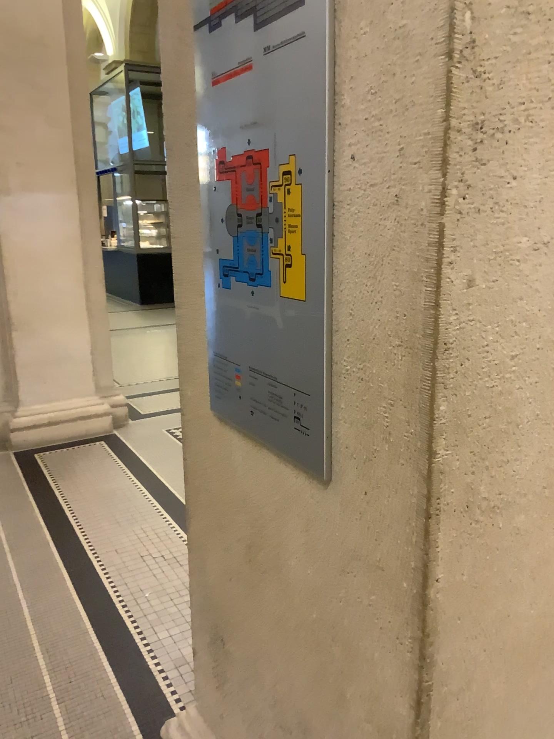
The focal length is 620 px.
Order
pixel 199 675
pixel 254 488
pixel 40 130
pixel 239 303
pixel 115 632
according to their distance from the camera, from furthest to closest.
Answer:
pixel 40 130, pixel 115 632, pixel 199 675, pixel 254 488, pixel 239 303

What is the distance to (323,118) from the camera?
0.82m

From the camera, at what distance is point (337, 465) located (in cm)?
92

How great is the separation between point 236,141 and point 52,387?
377cm

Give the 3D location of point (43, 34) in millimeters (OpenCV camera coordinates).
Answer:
(-1515, -2128, 4008)

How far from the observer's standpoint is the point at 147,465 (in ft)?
13.1

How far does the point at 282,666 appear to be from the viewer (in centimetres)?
118

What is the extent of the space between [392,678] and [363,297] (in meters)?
0.54

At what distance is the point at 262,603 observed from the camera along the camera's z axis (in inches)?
48.3

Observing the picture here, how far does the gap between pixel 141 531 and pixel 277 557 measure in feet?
7.22

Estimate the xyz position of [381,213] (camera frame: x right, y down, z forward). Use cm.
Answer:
(13, -18, 76)

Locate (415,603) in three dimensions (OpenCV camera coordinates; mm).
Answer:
(184, 318, 808)

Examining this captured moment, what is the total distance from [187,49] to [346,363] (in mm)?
741

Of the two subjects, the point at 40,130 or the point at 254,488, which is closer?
the point at 254,488

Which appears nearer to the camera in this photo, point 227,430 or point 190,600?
point 227,430

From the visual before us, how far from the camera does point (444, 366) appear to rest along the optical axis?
2.40ft

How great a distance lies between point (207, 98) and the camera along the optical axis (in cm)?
111

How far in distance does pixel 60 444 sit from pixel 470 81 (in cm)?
422

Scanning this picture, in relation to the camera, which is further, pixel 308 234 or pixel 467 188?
pixel 308 234

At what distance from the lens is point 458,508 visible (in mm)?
800

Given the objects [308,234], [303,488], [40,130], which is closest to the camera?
[308,234]

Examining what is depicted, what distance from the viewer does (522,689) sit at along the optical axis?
0.97 metres

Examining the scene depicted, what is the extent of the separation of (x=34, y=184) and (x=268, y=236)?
3.66m
